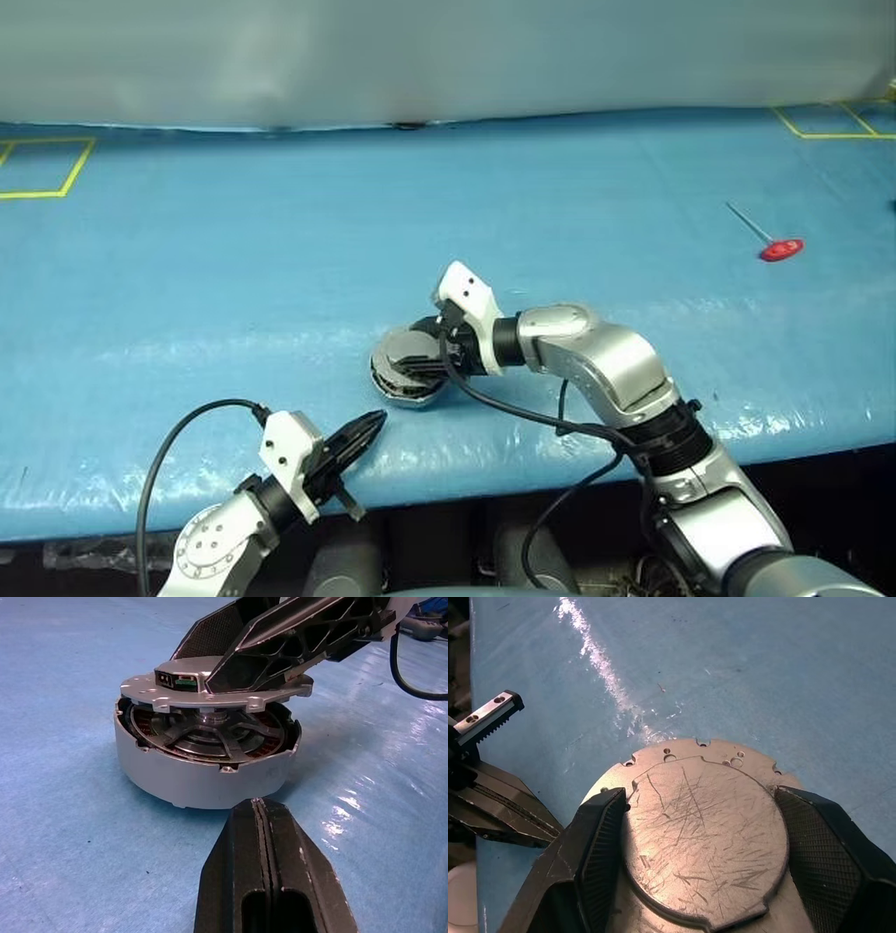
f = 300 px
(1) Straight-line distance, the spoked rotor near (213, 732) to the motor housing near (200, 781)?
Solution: 2.3 centimeters.
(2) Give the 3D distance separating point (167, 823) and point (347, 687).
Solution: 27.7 centimeters.
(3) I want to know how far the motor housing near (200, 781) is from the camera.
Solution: 11.6 centimeters.
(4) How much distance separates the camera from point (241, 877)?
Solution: 6.0 centimeters.
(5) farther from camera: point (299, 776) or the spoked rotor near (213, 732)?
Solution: Point (299, 776).
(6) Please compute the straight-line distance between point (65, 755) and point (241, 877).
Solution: 13.5 centimeters.
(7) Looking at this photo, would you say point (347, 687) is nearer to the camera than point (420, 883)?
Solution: Nope.
